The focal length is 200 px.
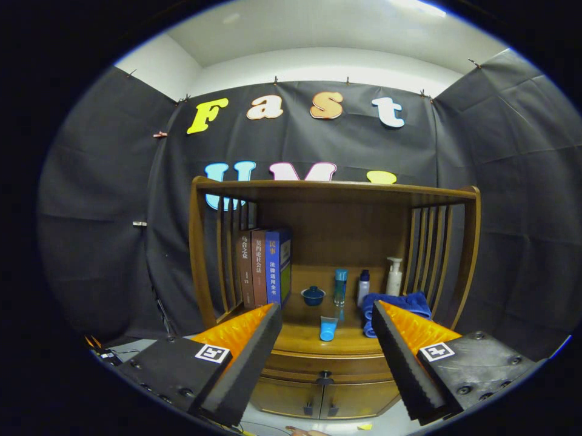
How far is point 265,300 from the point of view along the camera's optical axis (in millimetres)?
503

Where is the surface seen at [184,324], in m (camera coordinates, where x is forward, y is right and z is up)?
(1.224, -0.928, -0.960)

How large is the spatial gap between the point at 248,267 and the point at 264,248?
8.0 centimetres

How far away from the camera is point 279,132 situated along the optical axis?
117.5cm

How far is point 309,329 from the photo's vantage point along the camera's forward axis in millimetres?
430

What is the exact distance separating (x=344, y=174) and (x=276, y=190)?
2.677ft

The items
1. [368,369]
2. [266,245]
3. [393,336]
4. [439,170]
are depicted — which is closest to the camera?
[393,336]

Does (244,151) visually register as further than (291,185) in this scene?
Yes

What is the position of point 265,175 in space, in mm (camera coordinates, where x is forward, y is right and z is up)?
(1168, -161, 293)

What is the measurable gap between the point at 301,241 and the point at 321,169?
632mm

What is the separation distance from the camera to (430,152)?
0.982m

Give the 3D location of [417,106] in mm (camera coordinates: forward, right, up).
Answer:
(1004, 857, 966)

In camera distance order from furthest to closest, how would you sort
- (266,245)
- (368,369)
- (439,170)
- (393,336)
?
(439,170) → (266,245) → (368,369) → (393,336)

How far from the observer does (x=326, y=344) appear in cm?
36.0

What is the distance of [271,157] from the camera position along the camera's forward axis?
1.171 meters

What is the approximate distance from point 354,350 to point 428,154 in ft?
4.200

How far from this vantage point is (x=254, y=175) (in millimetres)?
1179

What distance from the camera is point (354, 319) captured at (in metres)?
0.464

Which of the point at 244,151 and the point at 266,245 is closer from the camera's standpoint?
the point at 266,245

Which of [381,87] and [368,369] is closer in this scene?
[368,369]

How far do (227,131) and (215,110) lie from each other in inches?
12.63

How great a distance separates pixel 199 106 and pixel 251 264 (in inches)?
64.12

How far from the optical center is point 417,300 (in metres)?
0.396
